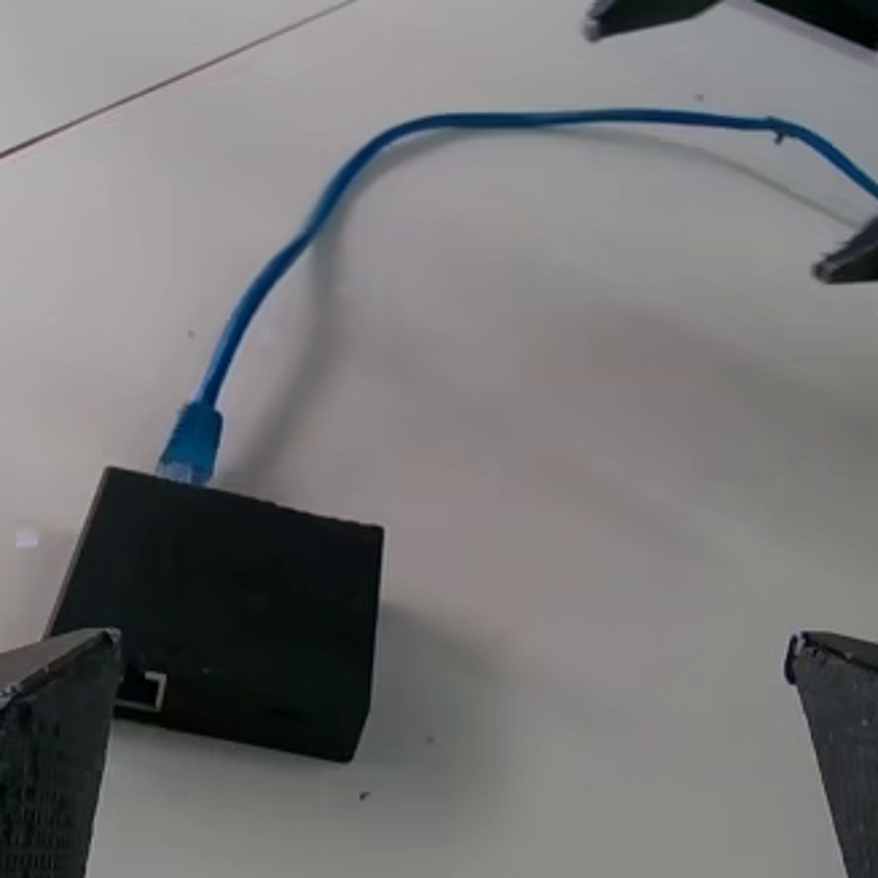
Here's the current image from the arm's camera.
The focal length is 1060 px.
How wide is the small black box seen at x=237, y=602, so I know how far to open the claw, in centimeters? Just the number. 5.3
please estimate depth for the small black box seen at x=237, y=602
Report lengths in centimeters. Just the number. 18.4
